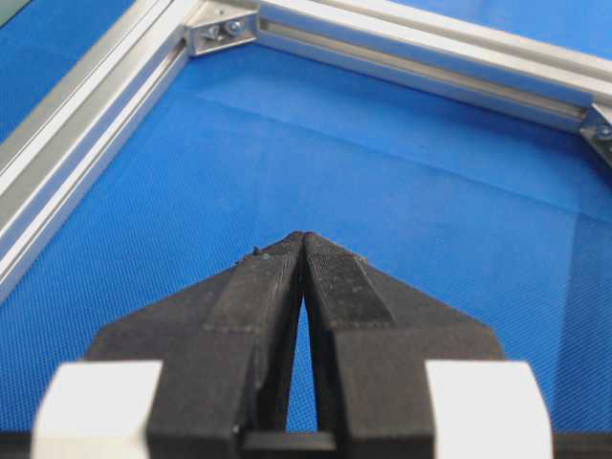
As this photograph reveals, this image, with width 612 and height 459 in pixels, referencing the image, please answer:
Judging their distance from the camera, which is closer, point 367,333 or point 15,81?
point 367,333

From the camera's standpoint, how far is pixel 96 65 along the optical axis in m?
0.30

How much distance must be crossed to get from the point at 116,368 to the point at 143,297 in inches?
7.18

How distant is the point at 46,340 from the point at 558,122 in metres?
0.26

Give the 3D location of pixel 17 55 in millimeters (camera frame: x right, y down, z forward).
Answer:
(-157, -96, 341)

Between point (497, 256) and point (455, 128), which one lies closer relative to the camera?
point (497, 256)

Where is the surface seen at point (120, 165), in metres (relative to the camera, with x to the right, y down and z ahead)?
(-0.083, -0.028, 0.290)

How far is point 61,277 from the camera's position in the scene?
24.9 cm

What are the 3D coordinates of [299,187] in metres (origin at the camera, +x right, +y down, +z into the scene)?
(0.002, -0.018, 0.287)

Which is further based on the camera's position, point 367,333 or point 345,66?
point 345,66

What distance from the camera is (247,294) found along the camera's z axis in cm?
9.6

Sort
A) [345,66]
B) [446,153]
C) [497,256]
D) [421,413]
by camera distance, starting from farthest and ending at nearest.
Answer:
[345,66], [446,153], [497,256], [421,413]

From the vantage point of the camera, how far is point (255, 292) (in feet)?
0.32

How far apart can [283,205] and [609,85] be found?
0.551 ft

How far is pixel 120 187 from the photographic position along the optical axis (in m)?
0.28

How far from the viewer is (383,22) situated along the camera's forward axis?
331mm

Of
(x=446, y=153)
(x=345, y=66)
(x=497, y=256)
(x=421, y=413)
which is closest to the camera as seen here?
(x=421, y=413)

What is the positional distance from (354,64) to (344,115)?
0.124ft

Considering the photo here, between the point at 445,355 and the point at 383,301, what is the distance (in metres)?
0.02

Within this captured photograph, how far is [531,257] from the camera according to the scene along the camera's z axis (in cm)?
26.9

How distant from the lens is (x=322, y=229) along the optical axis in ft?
0.89

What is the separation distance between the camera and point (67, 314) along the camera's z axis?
239mm

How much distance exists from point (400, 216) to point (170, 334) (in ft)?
0.70
